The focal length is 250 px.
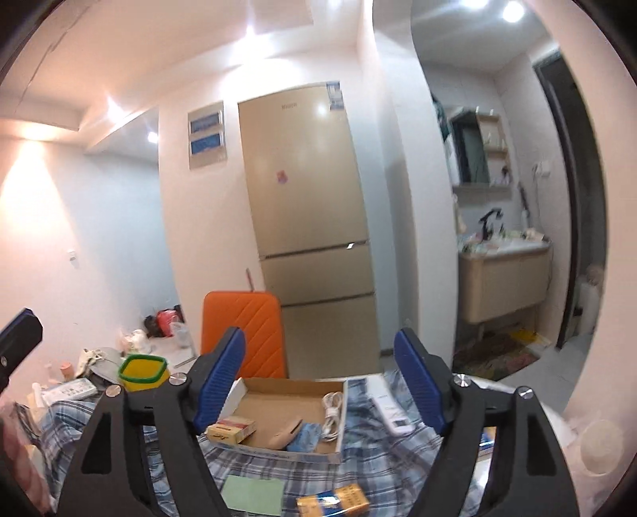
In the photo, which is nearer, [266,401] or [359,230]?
[266,401]

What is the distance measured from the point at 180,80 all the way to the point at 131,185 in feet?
5.918

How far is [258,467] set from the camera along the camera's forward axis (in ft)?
0.969

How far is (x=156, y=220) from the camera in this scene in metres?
2.984

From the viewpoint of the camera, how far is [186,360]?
6.672 ft

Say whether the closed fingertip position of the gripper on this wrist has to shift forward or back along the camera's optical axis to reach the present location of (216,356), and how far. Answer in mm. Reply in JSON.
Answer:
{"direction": "back", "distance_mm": 33}

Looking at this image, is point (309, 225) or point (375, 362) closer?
point (309, 225)

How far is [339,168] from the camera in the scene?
1048mm

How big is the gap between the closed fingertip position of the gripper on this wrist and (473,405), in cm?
8.6

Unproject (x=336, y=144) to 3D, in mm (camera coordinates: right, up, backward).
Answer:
(87, 562, -1027)

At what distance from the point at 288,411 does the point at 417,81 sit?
5.089ft

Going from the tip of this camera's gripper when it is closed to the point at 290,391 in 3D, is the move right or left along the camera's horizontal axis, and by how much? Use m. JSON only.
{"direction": "left", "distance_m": 0.060}

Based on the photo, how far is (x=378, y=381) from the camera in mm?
505

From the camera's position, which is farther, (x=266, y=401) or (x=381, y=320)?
(x=381, y=320)

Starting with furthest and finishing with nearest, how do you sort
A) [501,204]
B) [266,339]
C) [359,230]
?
[501,204]
[359,230]
[266,339]

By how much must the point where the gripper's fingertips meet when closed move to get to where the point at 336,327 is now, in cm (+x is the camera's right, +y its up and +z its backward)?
(9.1, -26.6, -105.9)

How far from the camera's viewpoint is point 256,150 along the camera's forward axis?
1046 mm

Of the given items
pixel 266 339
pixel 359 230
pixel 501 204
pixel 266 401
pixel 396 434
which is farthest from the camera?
pixel 501 204

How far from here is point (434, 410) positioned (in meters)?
0.073

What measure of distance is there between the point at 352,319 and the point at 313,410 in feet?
2.523

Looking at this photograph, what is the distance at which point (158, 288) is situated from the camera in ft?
9.748

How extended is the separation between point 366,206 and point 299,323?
90.1 centimetres

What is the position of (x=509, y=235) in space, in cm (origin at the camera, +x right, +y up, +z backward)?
(149.6, 24.2, -147.4)

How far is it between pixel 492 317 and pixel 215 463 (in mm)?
1575

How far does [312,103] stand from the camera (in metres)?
0.989

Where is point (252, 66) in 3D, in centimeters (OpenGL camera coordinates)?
(-51.3, 156.8, -138.9)

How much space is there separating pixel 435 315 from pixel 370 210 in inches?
31.64
